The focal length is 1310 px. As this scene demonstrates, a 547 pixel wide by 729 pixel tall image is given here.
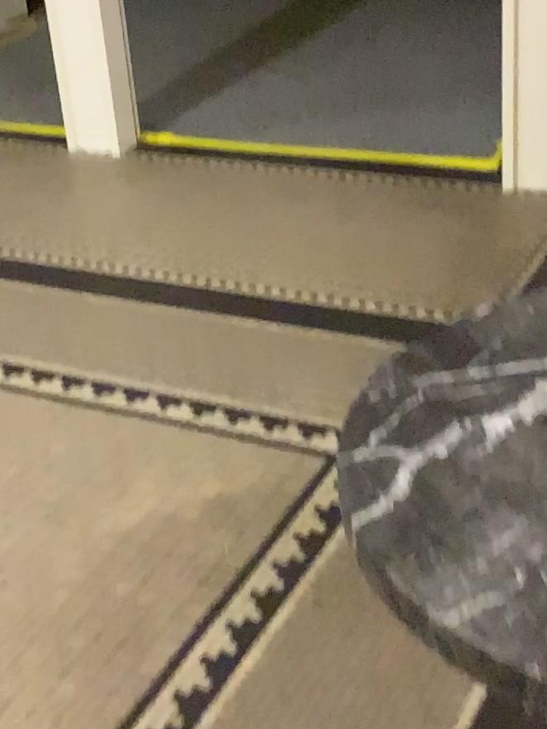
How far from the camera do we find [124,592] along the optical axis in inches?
83.4

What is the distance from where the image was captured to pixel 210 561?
7.13ft

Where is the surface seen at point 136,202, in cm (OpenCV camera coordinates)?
(-37, -44, 355)

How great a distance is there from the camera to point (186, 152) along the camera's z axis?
383 cm

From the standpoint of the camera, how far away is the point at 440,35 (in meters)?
4.66

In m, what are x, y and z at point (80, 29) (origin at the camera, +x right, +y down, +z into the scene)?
(-0.57, -1.00, 3.82)

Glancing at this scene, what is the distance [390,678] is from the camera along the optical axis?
74.8 inches

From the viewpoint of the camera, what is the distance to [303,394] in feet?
8.54

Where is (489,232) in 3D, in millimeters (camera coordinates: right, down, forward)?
(516, -316, 3175)

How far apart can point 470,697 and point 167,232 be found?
1.75 metres

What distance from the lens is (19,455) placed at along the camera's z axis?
2497mm

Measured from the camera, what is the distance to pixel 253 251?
321cm

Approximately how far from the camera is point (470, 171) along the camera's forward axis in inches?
138
